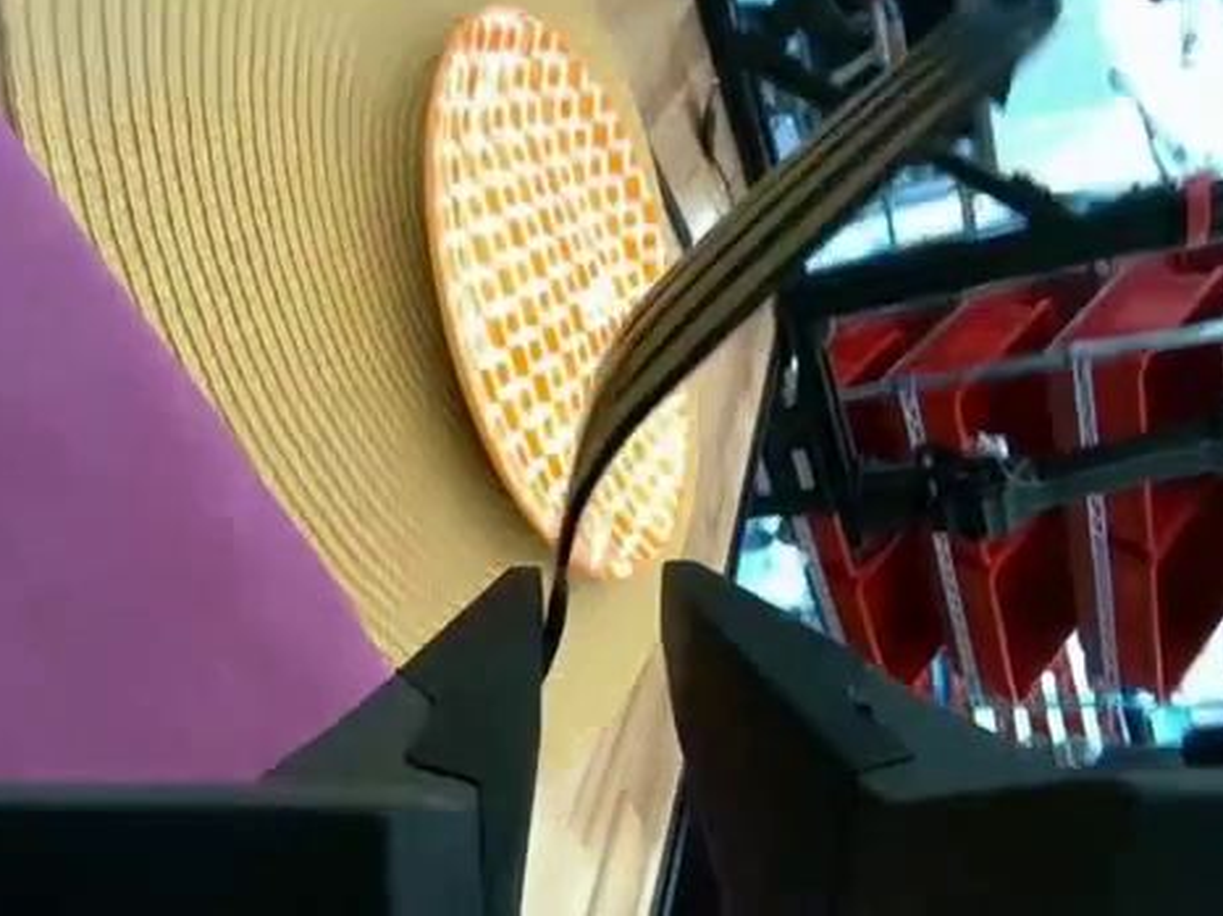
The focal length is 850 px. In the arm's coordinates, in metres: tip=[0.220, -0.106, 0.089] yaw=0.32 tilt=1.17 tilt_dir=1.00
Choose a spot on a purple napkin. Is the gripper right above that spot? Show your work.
Purple napkin: pixel (17, 597)
Spot straight below the gripper: (100, 627)
Gap right in the picture ≈ -0.016 m
Gap up in the picture ≈ 0.004 m
Picture right, in the arm's axes = (cos(yaw), sin(yaw)) = (cos(0.32), sin(0.32)) = (0.949, 0.315)
Picture up, in the arm's axes = (-sin(yaw), cos(yaw)) = (-0.315, 0.949)
Move = gap right × picture right + gap up × picture up = -0.016 × (0.949, 0.315) + 0.004 × (-0.315, 0.949) = (-0.016, -0.001) m
Goal = tip + move = (0.220, -0.106) + (-0.016, -0.001) = (0.204, -0.107) m
Distance to move = √((-0.016)² + (-0.001)²) = 0.016 m
Lined up (within 0.02 m)? 0.016 < 0.02, so yes
